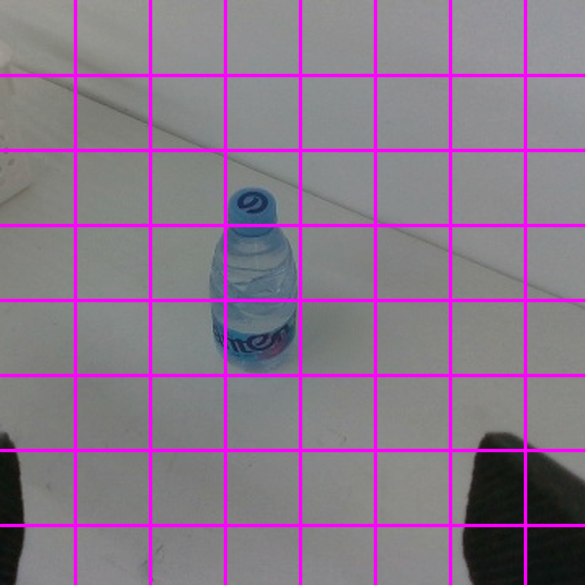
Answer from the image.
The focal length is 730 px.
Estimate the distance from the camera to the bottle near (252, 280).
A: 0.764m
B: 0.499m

B

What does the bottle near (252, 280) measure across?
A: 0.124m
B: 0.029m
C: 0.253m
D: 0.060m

D

